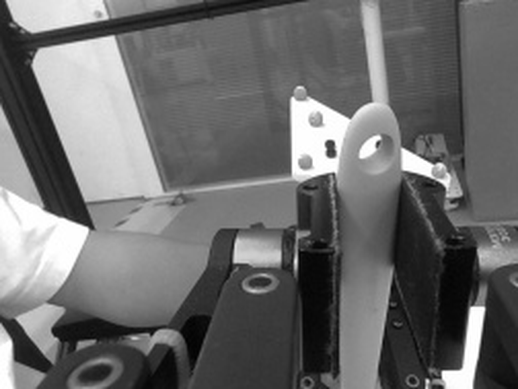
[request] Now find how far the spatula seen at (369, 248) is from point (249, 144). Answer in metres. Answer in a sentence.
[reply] They're about 2.56 m apart.
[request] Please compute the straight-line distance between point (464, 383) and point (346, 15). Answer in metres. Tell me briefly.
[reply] Somewhere around 2.21 m.
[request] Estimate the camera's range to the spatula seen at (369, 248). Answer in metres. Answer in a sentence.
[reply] I'd estimate 0.11 m.
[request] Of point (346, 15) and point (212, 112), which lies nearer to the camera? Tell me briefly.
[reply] Closer: point (346, 15)
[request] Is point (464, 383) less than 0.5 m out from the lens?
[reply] Yes
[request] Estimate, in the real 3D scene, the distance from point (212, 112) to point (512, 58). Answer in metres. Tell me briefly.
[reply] Straight line: 1.65 m.
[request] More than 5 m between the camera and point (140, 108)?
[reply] No
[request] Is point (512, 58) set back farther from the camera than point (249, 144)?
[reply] No
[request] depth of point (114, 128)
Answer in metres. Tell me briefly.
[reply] Approximately 2.81 m.
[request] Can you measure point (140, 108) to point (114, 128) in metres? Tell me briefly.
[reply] About 0.22 m apart.
